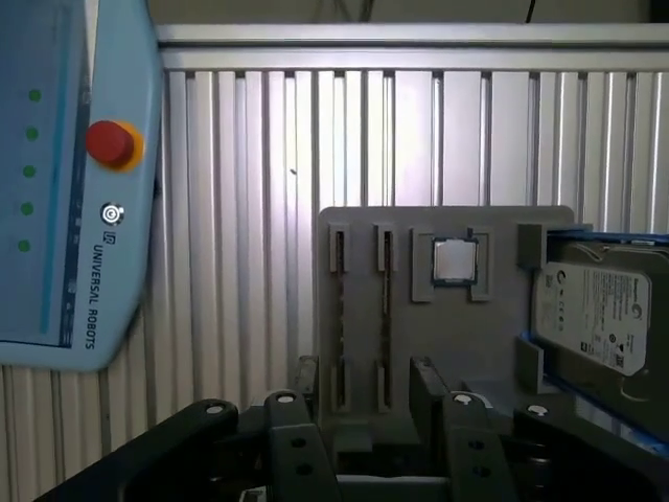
the silver processor chip physical width - 3.3 cm.
the silver processor chip at [455, 261] / the grey parts holder at [503, 314] distance - 6.3 cm.
the grey parts holder distance from lens - 33.6 cm.
the light-blue teach pendant distance from lens - 30.3 cm.
depth reading for the silver processor chip - 32.2 cm.
